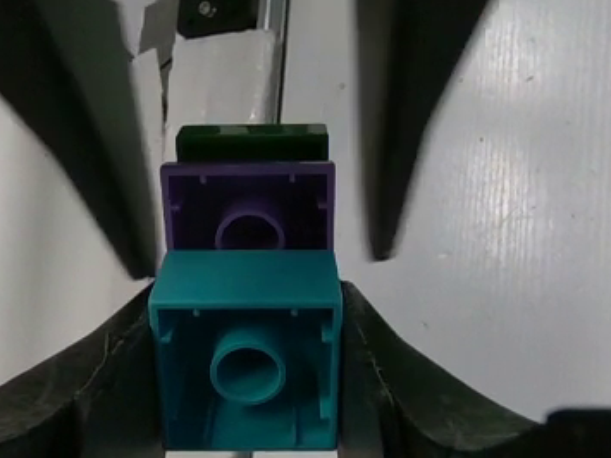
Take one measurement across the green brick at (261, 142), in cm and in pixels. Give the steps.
Physical size ≈ 3.0 cm
Opposite edges: (176, 144), (327, 142)
Size in pixels = √((327 - 176)² + (144 - 142)²) = 151 px
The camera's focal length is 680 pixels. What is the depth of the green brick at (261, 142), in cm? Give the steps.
Depth = focal length · physical size / size in pixels = 680 · 3.0 / 151 = 13.5 cm
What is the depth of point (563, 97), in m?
0.36
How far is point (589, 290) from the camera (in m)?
0.34
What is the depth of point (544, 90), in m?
0.37
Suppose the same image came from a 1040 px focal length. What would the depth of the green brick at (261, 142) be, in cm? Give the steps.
Depth = focal length · physical size / size in pixels = 1040 · 3.0 / 151 = 20.7 cm
